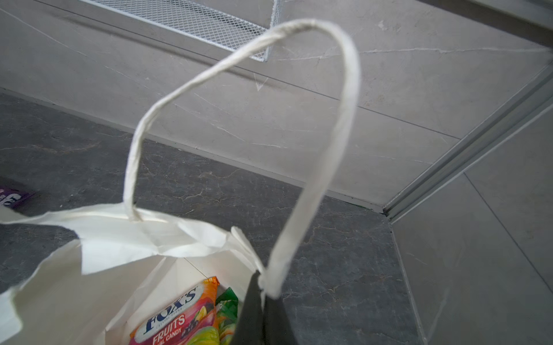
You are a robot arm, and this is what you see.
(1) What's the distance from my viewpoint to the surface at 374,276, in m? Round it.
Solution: 0.41 metres
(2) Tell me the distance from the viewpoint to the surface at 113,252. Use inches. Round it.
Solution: 5 inches
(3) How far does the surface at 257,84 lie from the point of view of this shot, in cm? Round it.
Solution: 40 centimetres
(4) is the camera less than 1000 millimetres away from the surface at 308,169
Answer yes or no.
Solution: yes
